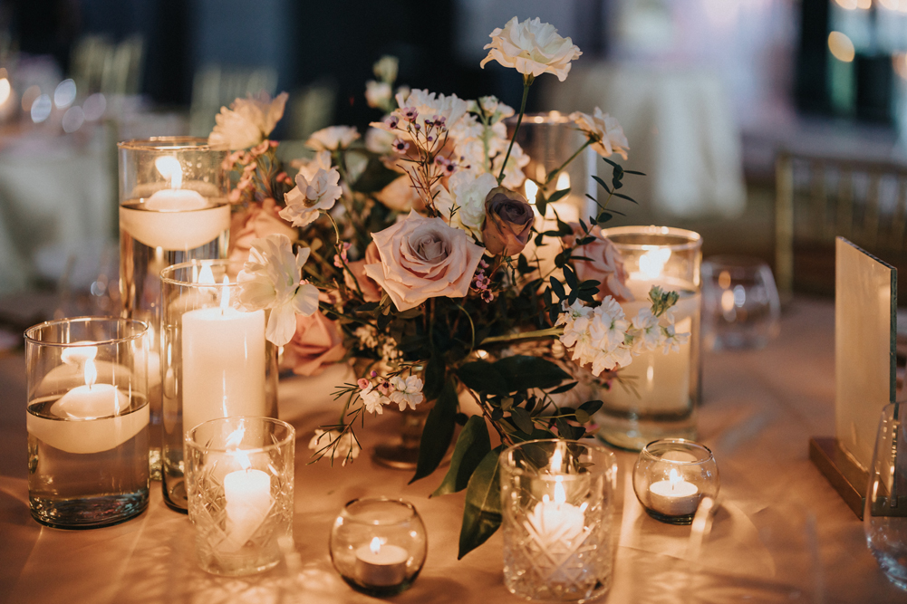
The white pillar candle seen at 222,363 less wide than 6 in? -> yes
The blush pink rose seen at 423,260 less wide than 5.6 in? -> yes
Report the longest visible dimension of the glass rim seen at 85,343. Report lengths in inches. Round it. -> 4 in
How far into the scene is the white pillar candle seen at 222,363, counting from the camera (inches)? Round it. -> 40 in
